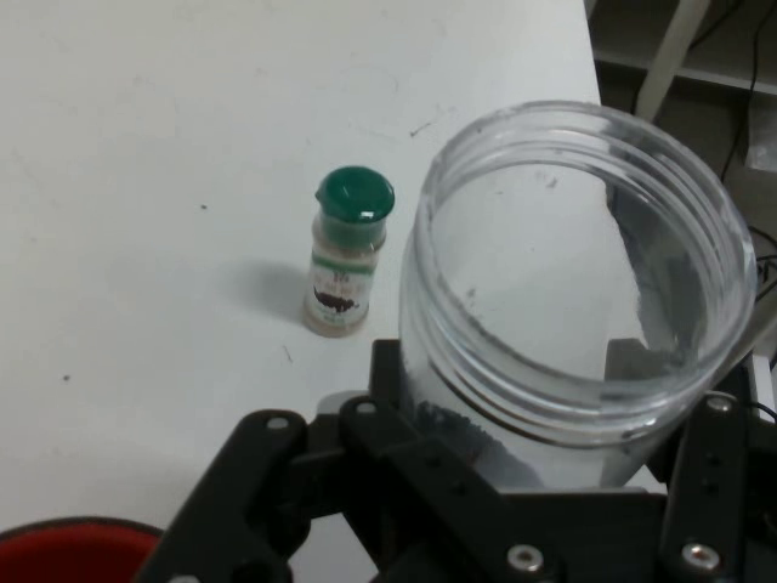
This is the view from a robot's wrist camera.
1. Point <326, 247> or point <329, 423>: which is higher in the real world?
point <329, 423>
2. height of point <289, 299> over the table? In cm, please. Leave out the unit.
0.0
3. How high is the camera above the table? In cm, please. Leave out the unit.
35.4
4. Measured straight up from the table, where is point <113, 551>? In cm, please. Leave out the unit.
5.5
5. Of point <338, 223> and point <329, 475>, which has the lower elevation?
point <338, 223>
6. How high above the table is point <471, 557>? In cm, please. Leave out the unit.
26.0
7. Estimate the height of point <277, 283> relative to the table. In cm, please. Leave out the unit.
0.0
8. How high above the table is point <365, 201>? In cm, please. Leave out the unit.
10.2
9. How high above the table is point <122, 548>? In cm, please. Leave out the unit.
5.7
